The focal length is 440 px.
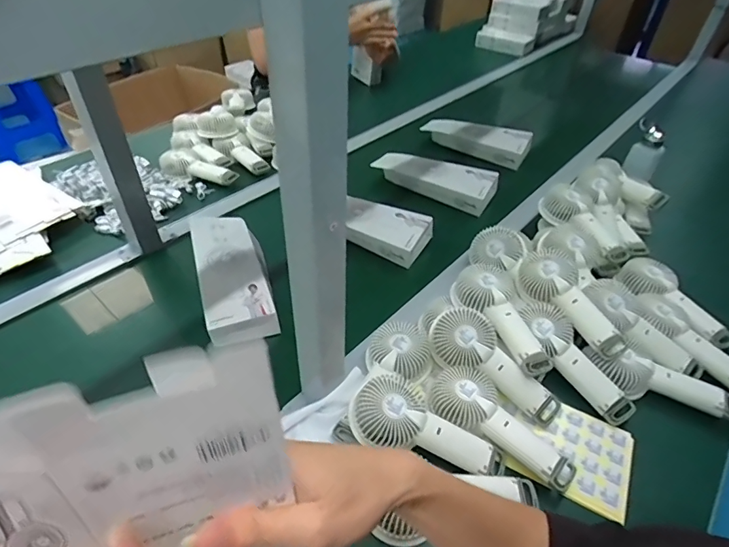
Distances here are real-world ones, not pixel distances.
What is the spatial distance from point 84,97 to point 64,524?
0.57 metres

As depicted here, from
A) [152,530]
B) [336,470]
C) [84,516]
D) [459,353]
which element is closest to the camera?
[84,516]

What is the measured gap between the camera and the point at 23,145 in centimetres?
210.1

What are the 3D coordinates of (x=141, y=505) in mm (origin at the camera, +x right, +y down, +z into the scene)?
(-105, 109, 209)

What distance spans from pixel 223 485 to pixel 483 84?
6.115 feet

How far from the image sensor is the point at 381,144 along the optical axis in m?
0.94

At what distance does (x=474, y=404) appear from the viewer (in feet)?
1.72

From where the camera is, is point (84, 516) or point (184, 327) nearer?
point (84, 516)

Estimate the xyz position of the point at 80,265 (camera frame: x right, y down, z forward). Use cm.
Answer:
(-47.0, -1.4, 73.5)

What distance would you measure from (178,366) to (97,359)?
2.291 ft

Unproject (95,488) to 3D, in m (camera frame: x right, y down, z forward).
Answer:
(-0.116, 0.093, 0.192)

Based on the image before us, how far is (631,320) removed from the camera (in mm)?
601

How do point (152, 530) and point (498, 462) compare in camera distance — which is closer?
point (152, 530)

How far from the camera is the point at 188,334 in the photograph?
832 millimetres

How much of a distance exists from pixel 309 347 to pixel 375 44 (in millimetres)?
1001

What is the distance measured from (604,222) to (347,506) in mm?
691

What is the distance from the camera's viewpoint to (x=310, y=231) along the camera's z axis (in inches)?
14.50

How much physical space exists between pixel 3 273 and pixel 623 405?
902 millimetres

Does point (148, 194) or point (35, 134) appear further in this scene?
point (35, 134)

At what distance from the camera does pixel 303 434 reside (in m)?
0.53

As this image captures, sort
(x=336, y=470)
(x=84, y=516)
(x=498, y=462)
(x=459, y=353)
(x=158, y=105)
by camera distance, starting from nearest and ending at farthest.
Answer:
(x=84, y=516)
(x=336, y=470)
(x=498, y=462)
(x=459, y=353)
(x=158, y=105)

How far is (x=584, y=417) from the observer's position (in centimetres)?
55.1

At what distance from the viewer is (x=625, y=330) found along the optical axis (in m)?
0.60
